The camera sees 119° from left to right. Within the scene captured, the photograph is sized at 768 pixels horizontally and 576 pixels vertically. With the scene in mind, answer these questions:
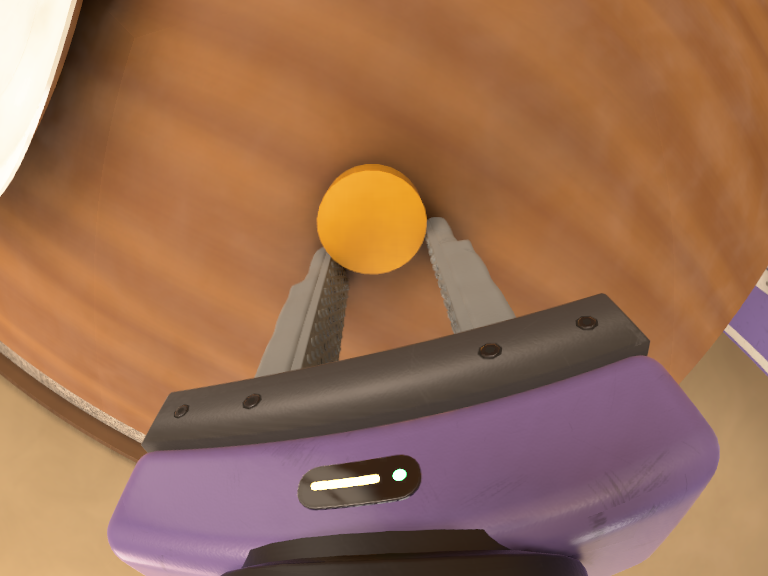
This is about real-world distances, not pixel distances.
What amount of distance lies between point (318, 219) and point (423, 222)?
0.150 feet

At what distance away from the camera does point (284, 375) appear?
0.079 meters

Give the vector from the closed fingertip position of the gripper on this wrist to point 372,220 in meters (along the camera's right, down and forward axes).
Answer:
(-0.005, -0.012, -0.027)

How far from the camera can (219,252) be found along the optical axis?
183 millimetres

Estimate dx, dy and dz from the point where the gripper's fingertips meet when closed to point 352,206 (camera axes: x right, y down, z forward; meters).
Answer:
(-0.014, -0.018, -0.030)

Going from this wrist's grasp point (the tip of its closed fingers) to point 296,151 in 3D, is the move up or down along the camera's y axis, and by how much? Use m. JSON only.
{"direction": "up", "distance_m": 0.046}

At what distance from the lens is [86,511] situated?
1052mm

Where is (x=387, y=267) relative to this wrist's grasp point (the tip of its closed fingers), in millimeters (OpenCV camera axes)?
(1, 8, -16)

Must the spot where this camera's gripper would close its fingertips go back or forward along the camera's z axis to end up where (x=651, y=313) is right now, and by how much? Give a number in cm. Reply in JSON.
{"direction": "forward", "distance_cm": 2.2}

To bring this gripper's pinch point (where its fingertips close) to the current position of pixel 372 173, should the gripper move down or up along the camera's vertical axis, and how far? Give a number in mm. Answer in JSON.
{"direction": "up", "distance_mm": 30}

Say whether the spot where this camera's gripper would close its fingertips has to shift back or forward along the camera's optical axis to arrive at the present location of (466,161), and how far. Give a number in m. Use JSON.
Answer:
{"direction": "back", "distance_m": 0.022}

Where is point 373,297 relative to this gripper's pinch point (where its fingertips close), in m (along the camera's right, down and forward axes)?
(-0.006, 0.022, 0.012)

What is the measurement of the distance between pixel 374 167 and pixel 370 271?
0.155 feet

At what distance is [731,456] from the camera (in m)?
0.785

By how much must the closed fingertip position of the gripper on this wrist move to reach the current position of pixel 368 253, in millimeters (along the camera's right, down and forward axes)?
(-7, 2, -20)

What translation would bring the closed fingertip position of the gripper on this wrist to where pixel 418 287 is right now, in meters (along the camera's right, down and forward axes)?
(0.018, 0.017, 0.010)

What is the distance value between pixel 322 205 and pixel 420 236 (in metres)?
0.045

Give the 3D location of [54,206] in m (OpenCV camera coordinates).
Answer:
(-0.207, -0.051, 0.163)

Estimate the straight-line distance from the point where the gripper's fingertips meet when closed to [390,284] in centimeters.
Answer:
1.8

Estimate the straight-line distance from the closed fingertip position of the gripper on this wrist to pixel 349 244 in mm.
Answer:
27
